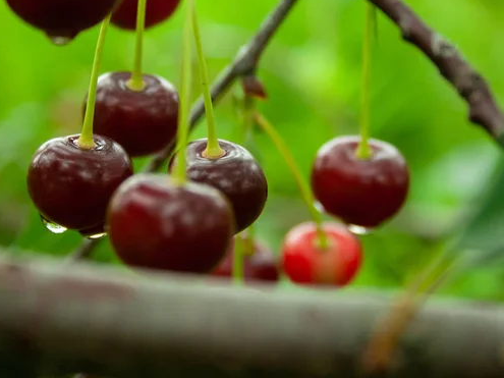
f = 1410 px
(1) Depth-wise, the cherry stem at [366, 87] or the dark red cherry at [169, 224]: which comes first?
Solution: dark red cherry
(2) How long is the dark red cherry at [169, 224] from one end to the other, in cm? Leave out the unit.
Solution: 1.9
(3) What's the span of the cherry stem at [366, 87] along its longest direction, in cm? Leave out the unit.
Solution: 3.4
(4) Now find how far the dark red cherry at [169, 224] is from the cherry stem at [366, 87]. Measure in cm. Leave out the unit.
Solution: 10.9
